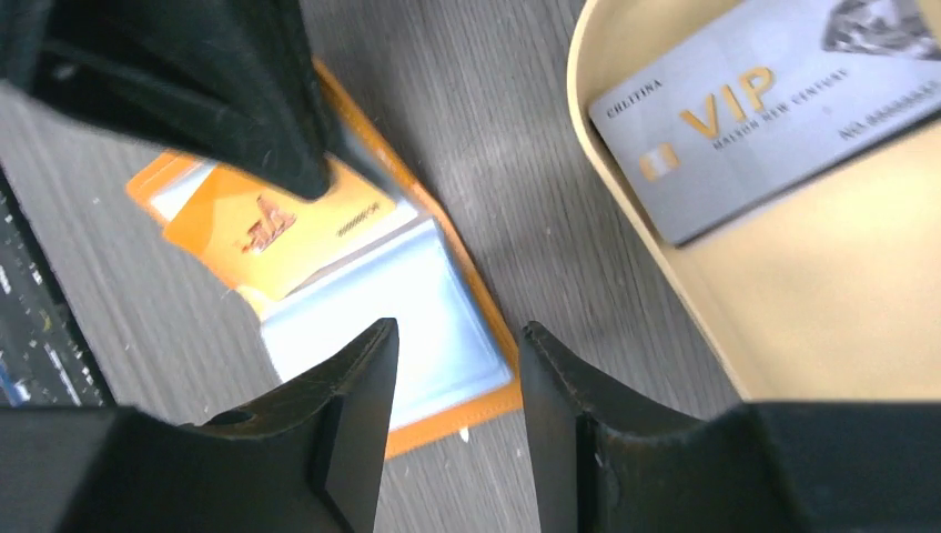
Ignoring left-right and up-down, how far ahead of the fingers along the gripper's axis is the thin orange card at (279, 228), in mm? Approx. 49 mm.
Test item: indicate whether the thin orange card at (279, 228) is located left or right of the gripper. Left.
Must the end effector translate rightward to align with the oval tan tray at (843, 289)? Yes.
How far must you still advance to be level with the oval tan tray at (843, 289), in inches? Approx. 0.6 in.
